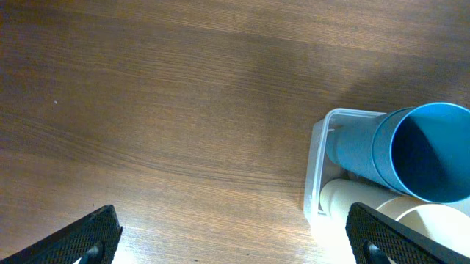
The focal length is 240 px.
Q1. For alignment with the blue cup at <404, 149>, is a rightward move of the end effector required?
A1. Yes

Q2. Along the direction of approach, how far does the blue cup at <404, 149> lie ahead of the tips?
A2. 188 millimetres

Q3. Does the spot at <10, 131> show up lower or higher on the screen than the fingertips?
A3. Higher

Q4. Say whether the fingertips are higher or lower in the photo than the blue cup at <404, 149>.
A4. Lower

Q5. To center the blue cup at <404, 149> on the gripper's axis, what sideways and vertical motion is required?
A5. Right: 213 millimetres, down: 78 millimetres

